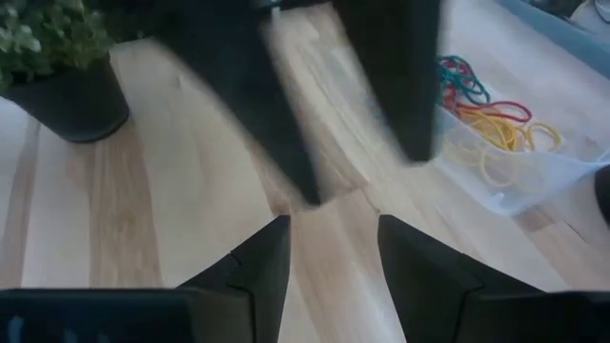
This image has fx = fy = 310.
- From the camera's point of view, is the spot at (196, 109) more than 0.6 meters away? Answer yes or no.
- no
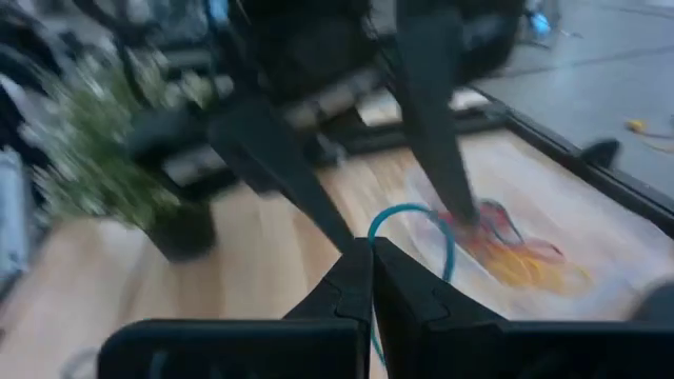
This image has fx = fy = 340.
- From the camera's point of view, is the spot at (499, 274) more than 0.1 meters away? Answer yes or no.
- yes
